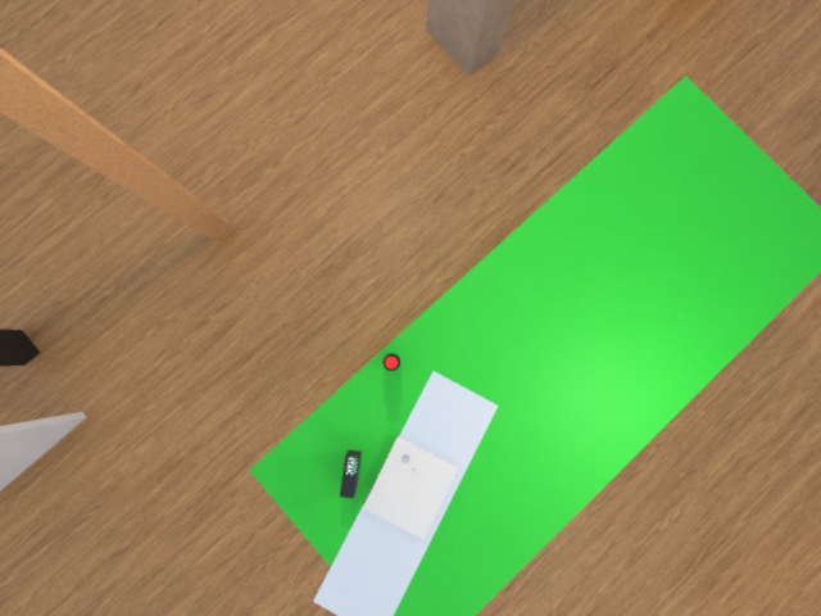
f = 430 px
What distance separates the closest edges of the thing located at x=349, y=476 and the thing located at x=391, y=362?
~9.2 inches

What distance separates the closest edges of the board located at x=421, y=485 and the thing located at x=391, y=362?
~7.0 inches

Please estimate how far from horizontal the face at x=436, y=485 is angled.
~0 deg

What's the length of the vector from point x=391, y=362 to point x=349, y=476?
~12.3 inches

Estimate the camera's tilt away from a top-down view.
~6 deg

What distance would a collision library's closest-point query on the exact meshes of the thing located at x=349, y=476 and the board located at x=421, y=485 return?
~1.3 inches

